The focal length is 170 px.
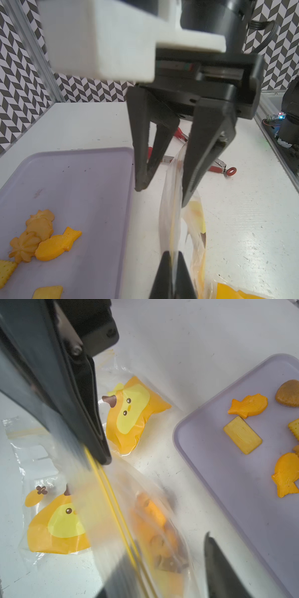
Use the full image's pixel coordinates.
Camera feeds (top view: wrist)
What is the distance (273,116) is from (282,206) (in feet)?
0.91

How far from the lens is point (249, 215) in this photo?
282mm

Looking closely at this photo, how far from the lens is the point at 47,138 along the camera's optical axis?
1.625ft

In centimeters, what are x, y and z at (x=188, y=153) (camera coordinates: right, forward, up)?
(2.9, 12.0, -0.3)

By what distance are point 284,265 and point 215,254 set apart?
9.8 cm

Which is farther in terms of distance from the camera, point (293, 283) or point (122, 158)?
point (122, 158)

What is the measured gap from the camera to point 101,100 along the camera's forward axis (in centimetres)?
70.5

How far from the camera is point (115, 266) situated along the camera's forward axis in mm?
248

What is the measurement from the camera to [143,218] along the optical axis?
295mm

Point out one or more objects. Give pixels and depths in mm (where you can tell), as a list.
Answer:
- lavender tray (80,181): 368 mm
- clear resealable bag (171,219)

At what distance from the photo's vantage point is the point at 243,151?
15.51 inches

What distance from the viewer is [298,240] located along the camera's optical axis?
246mm

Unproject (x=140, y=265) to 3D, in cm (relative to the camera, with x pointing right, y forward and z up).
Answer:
(-1.4, 24.4, -16.2)

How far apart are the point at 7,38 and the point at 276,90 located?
35.75 inches

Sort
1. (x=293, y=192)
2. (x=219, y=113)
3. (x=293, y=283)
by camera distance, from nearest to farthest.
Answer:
(x=219, y=113) < (x=293, y=283) < (x=293, y=192)

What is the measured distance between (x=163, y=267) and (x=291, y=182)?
1.242 feet

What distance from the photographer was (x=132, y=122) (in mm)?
140

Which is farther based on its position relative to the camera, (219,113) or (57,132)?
(57,132)
